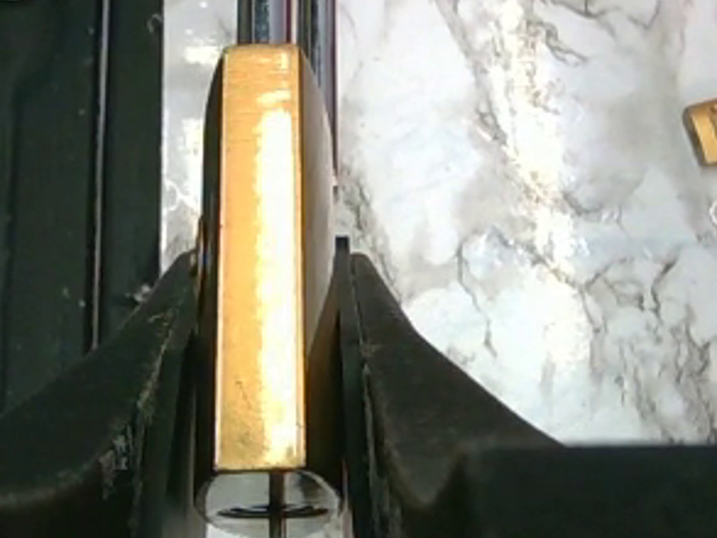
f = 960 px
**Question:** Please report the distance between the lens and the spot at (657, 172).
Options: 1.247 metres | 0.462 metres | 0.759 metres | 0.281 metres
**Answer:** 0.462 metres

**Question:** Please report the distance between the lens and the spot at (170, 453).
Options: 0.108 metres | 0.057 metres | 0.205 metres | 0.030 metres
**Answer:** 0.108 metres

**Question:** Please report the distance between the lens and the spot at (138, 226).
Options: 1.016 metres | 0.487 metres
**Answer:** 0.487 metres

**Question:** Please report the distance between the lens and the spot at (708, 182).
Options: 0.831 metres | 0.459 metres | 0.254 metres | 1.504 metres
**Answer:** 0.459 metres

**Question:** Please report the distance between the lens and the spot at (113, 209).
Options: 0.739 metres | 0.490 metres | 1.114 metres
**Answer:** 0.490 metres

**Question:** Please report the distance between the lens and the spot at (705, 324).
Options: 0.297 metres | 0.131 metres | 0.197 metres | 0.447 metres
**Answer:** 0.447 metres

